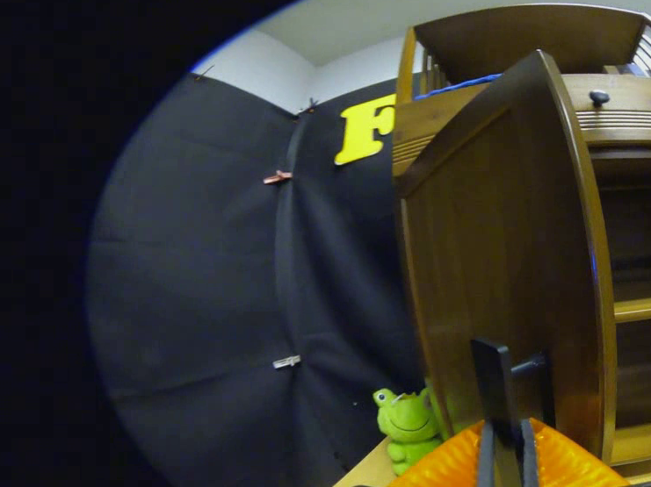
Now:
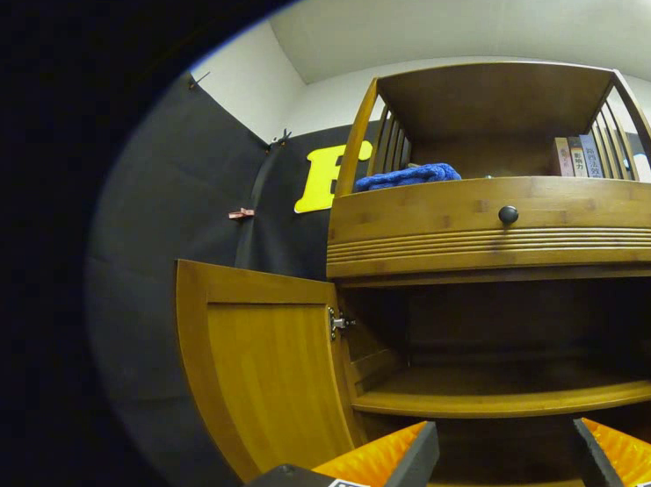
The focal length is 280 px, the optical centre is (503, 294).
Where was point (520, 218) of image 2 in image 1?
[611, 101]
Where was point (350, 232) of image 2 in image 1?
[420, 128]
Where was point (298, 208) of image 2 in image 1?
[339, 160]
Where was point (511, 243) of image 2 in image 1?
[607, 122]
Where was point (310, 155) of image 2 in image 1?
[344, 113]
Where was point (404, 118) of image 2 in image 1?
[444, 60]
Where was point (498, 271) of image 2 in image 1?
[598, 149]
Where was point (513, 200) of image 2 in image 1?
[598, 89]
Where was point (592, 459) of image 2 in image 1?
on the gripper
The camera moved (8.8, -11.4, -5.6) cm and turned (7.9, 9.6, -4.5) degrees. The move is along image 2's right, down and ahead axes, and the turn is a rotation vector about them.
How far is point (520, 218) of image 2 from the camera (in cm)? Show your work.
Same point in image 1: (611, 101)
Lens distortion: too large to triangulate
Estimated depth ≈ 38.2 cm
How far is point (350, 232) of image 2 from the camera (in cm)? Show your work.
Same point in image 1: (420, 128)
Lens distortion: too large to triangulate
Estimated depth ≈ 37.9 cm
